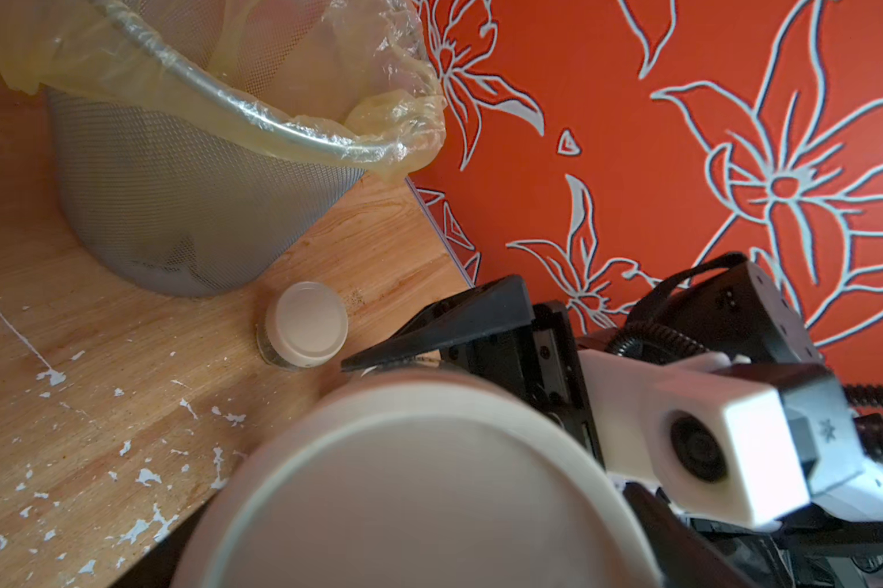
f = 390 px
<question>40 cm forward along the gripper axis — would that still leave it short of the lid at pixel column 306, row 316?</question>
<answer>No.</answer>
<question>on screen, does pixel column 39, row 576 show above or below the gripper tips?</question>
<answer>Pixel column 39, row 576 appears below the gripper tips in the image.</answer>
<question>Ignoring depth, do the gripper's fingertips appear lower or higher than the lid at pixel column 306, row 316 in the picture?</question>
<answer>In the picture, the gripper's fingertips appear lower than the lid at pixel column 306, row 316.</answer>
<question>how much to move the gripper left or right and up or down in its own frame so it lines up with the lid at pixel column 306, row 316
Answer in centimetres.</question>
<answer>The gripper should go 12.2 cm left and 11.8 cm down.</answer>
